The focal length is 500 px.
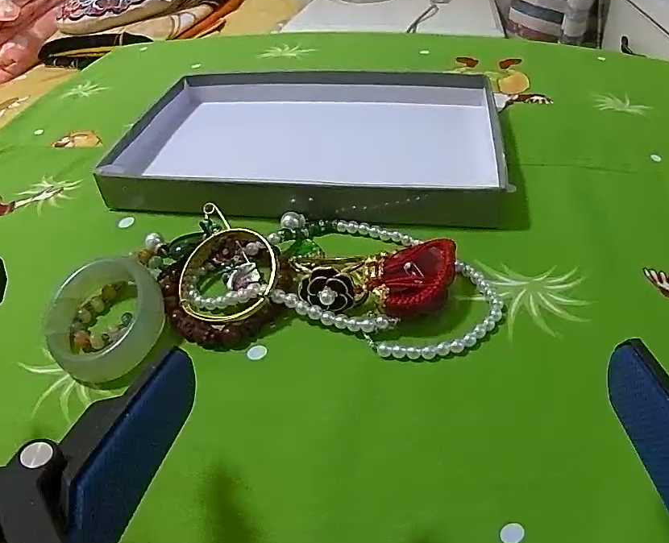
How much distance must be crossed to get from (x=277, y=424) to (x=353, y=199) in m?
0.145

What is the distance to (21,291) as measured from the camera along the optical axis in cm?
30.5

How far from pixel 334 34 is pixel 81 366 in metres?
0.514

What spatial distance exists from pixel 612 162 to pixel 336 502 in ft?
1.065

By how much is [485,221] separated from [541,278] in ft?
0.178

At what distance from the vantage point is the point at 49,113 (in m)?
0.503

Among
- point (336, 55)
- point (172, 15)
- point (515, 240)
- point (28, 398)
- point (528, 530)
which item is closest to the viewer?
point (528, 530)

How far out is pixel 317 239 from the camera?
31.5 cm

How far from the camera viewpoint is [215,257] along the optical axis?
29.4 centimetres

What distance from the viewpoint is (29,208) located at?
0.373 metres

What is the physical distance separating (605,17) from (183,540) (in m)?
1.048

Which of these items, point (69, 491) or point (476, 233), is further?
point (476, 233)

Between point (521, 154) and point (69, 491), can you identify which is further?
point (521, 154)

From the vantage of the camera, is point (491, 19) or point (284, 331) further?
point (491, 19)

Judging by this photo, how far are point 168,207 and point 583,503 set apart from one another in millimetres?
308

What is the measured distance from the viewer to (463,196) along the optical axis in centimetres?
29.5

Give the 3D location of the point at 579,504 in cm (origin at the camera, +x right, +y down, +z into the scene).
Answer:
(10.1, 10.5, 18.1)

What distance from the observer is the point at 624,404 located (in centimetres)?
9.6

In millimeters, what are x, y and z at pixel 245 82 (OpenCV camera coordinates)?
(-87, -174, 439)

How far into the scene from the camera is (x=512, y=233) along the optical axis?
30.2 centimetres

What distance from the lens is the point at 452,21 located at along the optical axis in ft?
3.427

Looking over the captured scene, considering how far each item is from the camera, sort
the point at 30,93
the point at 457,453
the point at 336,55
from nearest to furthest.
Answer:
the point at 457,453 → the point at 336,55 → the point at 30,93

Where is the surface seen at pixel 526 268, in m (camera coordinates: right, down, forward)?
(0.113, 0.000, 0.280)
